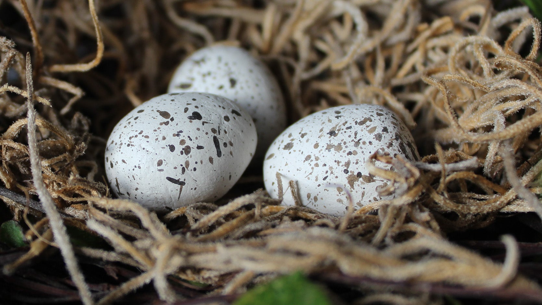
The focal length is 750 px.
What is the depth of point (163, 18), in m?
0.18
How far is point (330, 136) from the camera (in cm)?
13.3
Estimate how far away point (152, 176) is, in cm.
13.2
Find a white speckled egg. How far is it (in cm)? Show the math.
Position in the image: (335, 156)
Endpoints: (266, 184), (407, 129)
Apparent size = √((407 − 266)² + (184 − 129)²) = 151 px
Actual size ≈ 2.7 cm
Distance from the camera = focal length × actual size ÷ apparent size = 750 × 2.7 ÷ 151 = 13.4 cm
